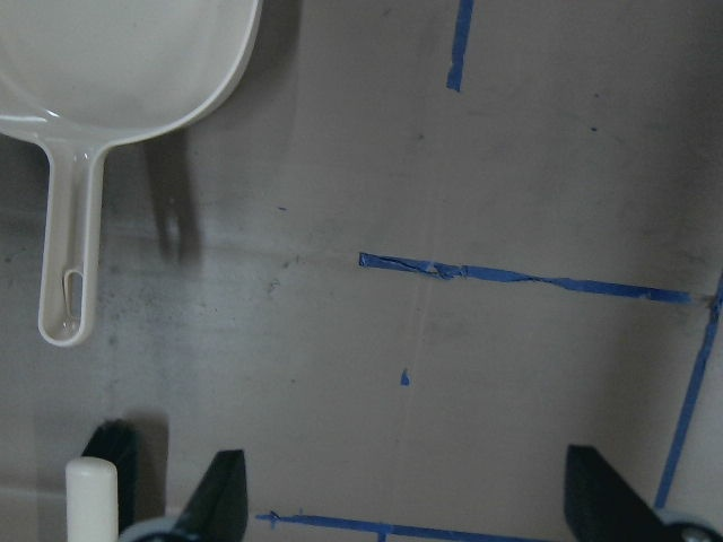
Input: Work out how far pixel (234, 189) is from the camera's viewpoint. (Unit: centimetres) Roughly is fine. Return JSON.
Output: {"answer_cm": 40}
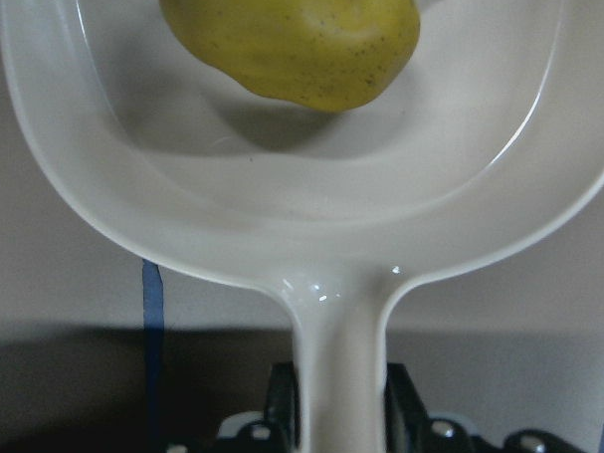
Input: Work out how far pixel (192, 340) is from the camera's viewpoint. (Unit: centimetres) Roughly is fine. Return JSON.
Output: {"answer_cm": 24}
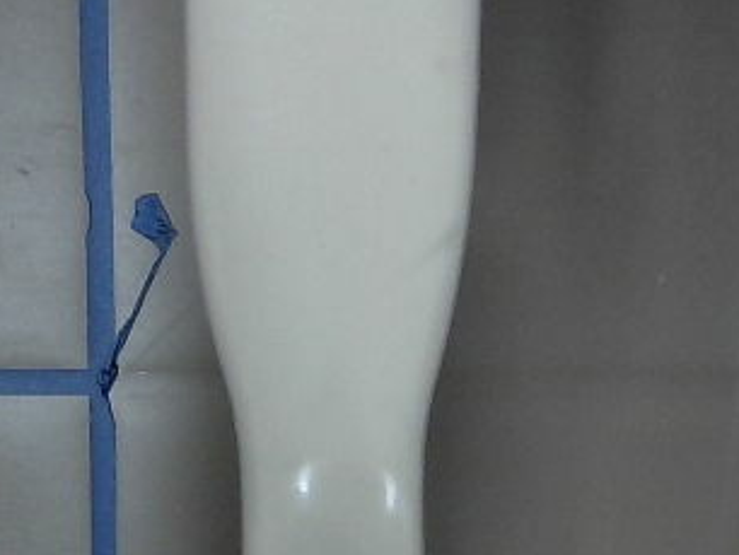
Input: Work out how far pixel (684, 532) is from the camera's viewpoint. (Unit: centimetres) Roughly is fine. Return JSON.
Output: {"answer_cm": 44}
